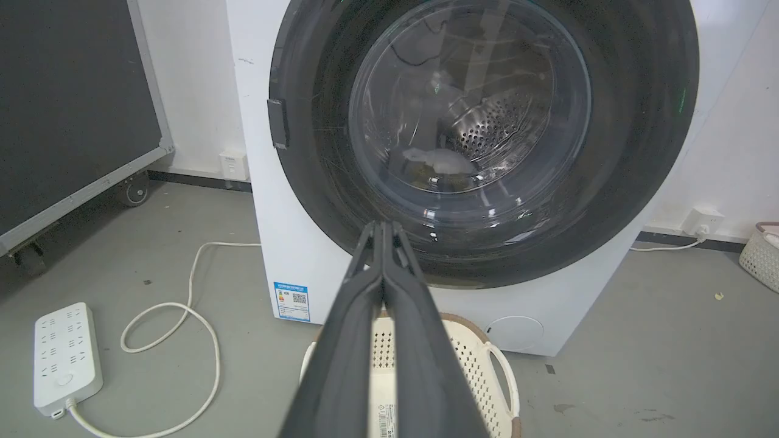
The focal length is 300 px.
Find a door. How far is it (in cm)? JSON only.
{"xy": [633, 152], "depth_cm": 34.2}
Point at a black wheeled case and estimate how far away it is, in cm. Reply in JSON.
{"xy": [73, 109], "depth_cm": 70.3}
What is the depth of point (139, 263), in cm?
79.3
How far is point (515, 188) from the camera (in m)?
0.46
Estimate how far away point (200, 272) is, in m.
0.78
